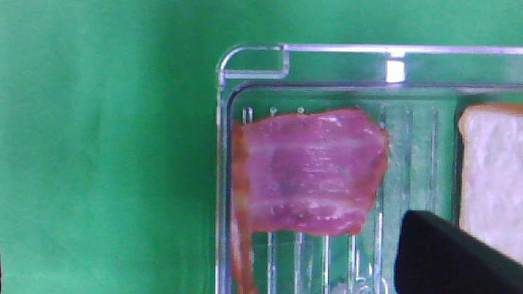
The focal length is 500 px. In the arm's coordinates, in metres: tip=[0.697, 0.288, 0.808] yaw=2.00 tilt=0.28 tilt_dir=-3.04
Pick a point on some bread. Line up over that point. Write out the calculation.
Bread: pixel (490, 127)
Going straight down, the gripper lands at: (175, 177)
Error right in the image: about 0.116 m
Error up in the image: about 0.023 m
Image right, in the arm's axes = (cos(yaw), sin(yaw)) = (cos(2.00), sin(2.00)) = (-0.416, 0.909)
Image up, in the arm's axes = (-sin(yaw), cos(yaw)) = (-0.909, -0.416)
Move = error right * image right + error up * image up = 0.116 * (-0.416, 0.909) + 0.023 * (-0.909, -0.416) = (-0.069, 0.096) m
Target = tip + move = (0.697, 0.288) + (-0.069, 0.096) = (0.628, 0.384) m
Length of the move = sqrt((-0.069)^2 + 0.096^2) = 0.118 m
Already lined up (within 0.02 m)? 0.118 >= 0.02, so no
